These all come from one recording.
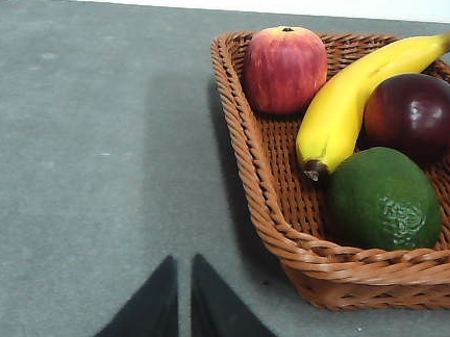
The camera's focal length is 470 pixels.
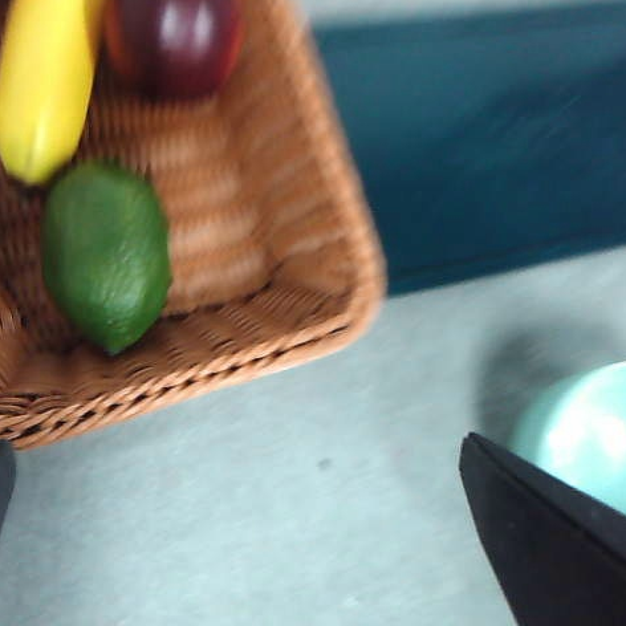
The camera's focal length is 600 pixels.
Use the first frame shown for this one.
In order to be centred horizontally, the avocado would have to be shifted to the left.
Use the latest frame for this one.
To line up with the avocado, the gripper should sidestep left.
